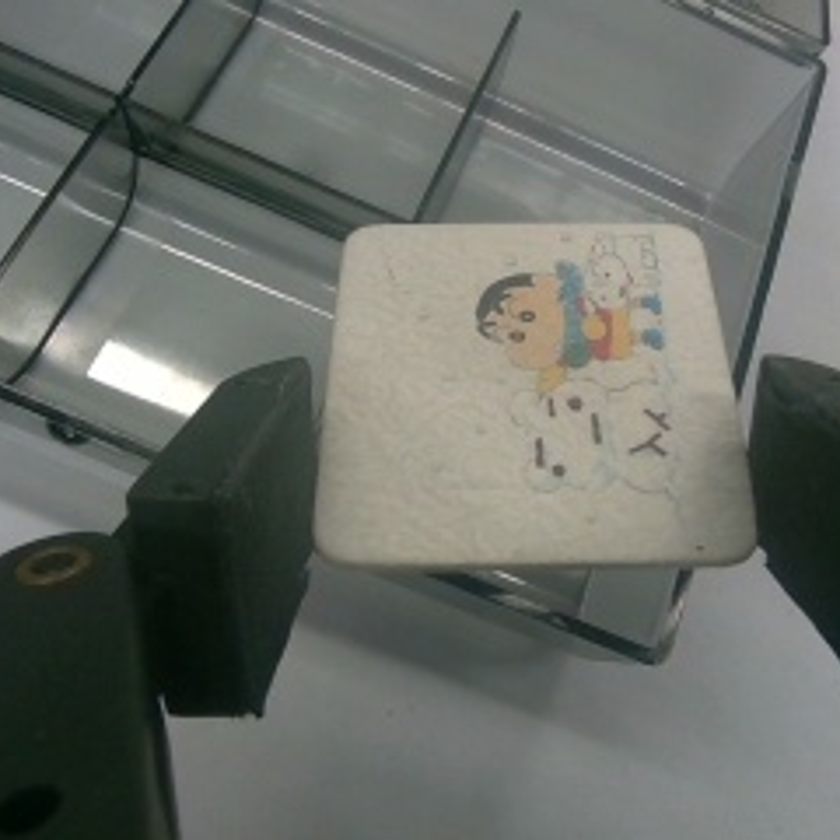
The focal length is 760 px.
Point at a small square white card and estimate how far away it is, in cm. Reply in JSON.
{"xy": [533, 432], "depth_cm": 9.2}
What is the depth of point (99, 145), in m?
0.138
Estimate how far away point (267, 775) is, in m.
0.135
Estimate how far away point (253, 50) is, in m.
0.174
